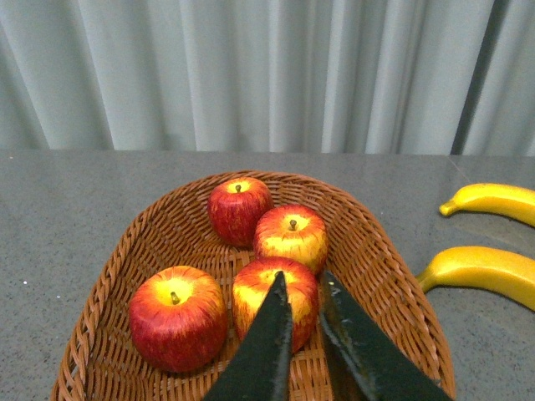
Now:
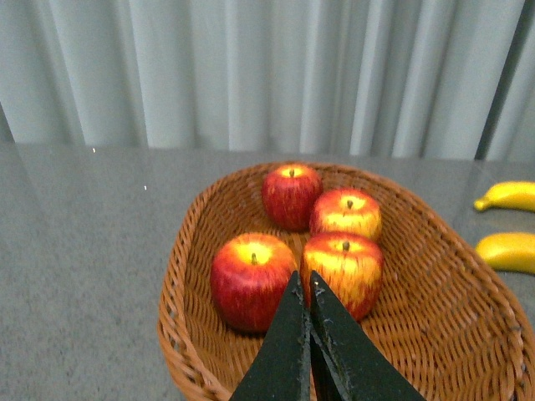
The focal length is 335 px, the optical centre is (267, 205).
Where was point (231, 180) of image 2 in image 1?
[177, 196]
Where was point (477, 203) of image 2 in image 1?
[443, 208]
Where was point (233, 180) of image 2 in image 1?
[180, 195]
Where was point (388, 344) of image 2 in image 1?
[320, 381]
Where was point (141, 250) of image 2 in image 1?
[85, 271]
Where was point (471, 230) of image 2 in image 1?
[434, 237]
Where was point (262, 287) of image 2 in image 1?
[174, 333]
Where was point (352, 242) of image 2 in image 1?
[286, 272]
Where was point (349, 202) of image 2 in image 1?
[293, 222]
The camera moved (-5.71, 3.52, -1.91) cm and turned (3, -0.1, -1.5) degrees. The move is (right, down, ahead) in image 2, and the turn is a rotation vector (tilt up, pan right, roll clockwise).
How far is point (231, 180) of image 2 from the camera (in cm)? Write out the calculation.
Same point in image 1: (177, 196)
Lens distortion: small
With the camera's turn undone = (177, 196) rotated by (-3, 0.1, 1.5) degrees = (178, 211)
Disparity in x = 178 - 231 = -53 px
Pixels from centre = 178 - 267 = -89 px
Depth = (focal length * move right - pixels from centre * move ahead) / disparity = (335 * (-5.71) - (-89) * (-1.91)) / (-53) = (-1912.85 - 169.99) / (-53) = -2082.84 / (-53) = 39.3 cm
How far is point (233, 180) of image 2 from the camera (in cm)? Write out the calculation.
Same point in image 1: (180, 195)
Lens distortion: small
With the camera's turn undone = (180, 195) rotated by (-3, 0.1, 1.5) degrees = (181, 210)
Disparity in x = 181 - 233 = -52 px
Pixels from centre = 181 - 267 = -86 px
Depth = (focal length * move right - pixels from centre * move ahead) / disparity = (335 * (-5.71) - (-86) * (-1.91)) / (-52) = (-1912.85 - 164.26) / (-52) = -2077.11 / (-52) = 39.9 cm
